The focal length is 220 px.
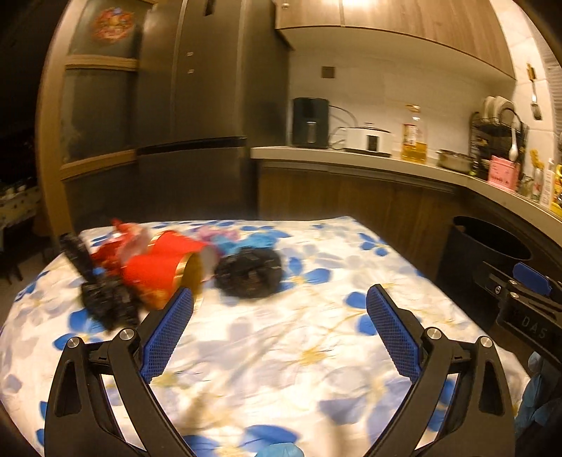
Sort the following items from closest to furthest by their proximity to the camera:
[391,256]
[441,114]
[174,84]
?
[391,256] < [174,84] < [441,114]

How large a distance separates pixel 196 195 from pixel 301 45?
1.215 m

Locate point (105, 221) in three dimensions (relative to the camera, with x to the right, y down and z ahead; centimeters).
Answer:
(-102.8, -5.0, 97.6)

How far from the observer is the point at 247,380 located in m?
0.157

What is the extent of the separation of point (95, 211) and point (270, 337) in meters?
1.257

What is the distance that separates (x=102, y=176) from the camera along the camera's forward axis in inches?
35.23

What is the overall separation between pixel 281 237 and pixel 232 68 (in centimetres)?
74.7

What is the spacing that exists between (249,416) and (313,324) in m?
0.122

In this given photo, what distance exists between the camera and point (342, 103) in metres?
1.201

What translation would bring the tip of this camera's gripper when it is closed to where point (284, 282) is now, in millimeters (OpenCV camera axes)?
(7, 35, 157)

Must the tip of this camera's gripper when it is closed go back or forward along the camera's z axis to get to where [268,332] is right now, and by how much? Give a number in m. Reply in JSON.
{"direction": "forward", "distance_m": 0.080}

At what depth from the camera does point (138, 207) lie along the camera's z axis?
3.782ft

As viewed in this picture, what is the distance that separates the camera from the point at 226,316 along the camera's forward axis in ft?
0.746

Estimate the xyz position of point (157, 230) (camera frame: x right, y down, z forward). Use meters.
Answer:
(-0.280, 0.001, 0.445)

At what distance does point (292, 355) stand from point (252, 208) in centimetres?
88.0

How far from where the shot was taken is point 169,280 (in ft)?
0.646

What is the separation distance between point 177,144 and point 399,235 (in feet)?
3.677

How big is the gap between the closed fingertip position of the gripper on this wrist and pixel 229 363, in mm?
108

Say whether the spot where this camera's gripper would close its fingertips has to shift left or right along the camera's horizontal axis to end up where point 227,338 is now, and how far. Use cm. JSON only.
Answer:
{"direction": "left", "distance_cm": 5.4}

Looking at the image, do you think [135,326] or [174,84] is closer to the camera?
[135,326]

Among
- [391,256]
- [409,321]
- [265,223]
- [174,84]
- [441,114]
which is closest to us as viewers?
[409,321]

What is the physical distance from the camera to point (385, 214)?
0.867 meters

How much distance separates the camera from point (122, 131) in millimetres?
981

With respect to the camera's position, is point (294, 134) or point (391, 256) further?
point (294, 134)

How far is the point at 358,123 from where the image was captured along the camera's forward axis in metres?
1.214

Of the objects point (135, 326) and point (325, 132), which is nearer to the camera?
point (135, 326)

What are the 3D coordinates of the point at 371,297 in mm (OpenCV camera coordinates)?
(48, 35, 103)
